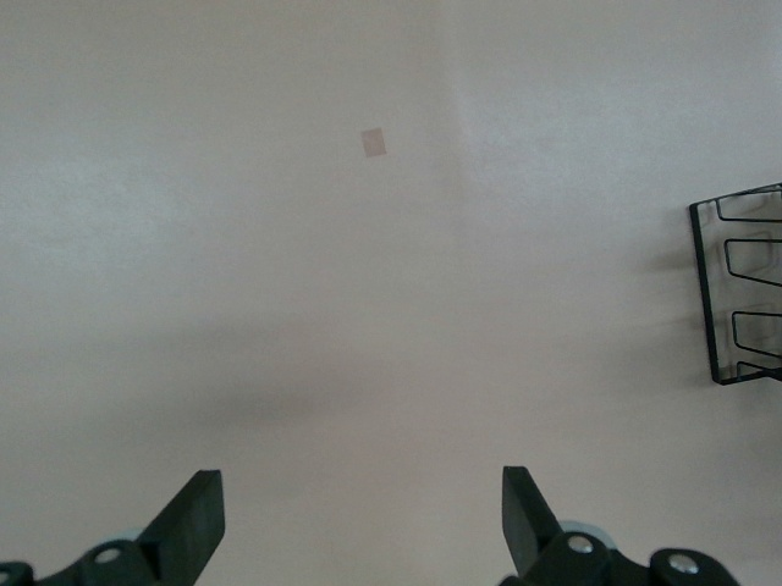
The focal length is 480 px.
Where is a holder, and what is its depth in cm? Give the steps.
Pixel: (704, 293)
Opposite edges: (734, 194), (751, 380)
Apparent size = √((751 − 734)² + (380 − 194)²) = 187 px
True size ≈ 23.0 cm
Depth = focal length × true size ÷ apparent size = 480 × 23.0 ÷ 187 = 59.0 cm
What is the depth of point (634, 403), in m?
0.59
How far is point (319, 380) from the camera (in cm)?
58.3
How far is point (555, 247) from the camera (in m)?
0.56
